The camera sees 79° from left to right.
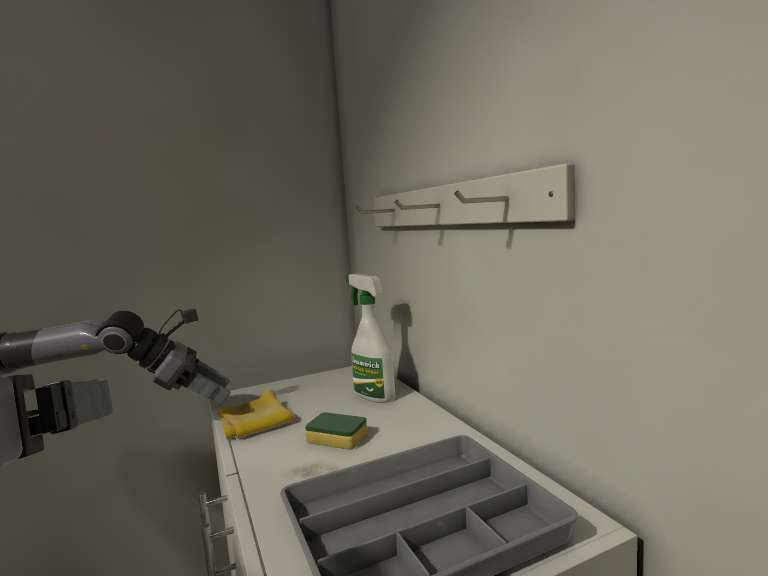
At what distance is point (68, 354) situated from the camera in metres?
0.806

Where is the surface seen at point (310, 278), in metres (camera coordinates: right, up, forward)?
(-0.208, 0.027, 1.312)

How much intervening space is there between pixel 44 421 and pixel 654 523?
0.603 m

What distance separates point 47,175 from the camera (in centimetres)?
103.7

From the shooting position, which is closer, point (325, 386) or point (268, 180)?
point (325, 386)

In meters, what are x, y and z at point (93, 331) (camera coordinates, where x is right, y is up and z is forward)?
(-0.505, -0.076, 0.805)

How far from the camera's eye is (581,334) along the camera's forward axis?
0.595 meters

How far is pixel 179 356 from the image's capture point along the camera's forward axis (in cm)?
84.1

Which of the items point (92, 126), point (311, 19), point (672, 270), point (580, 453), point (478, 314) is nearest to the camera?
point (672, 270)

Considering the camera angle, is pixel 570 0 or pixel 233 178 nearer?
pixel 570 0

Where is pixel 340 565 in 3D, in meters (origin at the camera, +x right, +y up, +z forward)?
(-0.047, -0.299, 0.499)

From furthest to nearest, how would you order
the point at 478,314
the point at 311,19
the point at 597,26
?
the point at 311,19
the point at 478,314
the point at 597,26

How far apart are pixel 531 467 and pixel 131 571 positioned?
1.111 metres

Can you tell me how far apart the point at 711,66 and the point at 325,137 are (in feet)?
3.296

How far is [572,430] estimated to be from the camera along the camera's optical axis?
2.066 ft

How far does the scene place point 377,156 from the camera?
1096mm

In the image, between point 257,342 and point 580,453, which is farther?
point 257,342

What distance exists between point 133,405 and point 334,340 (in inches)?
21.28

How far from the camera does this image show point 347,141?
126.1 cm

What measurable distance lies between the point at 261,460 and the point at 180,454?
22.71 inches

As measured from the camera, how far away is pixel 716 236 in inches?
17.03

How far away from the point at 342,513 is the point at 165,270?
826 mm

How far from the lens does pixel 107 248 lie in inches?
43.30
